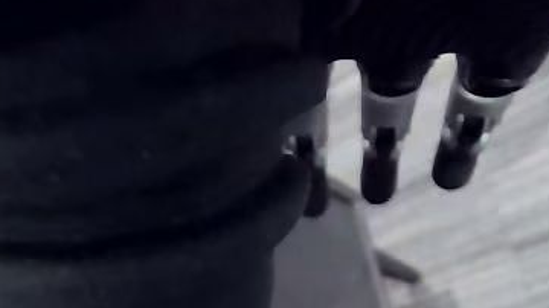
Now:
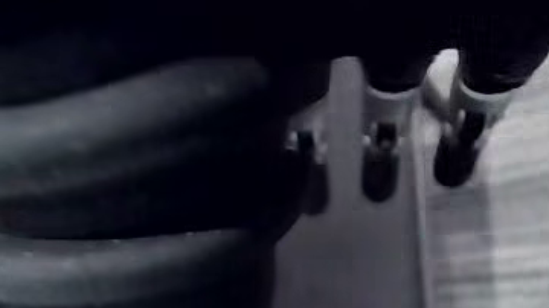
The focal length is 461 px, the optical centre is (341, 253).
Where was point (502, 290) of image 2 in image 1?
out of view
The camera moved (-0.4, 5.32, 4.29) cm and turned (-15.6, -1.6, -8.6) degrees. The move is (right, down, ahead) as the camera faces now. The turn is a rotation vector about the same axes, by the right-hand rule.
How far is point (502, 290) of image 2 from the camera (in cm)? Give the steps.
Same point in image 1: out of view, so can't triangulate
Estimated depth: about 59.9 cm
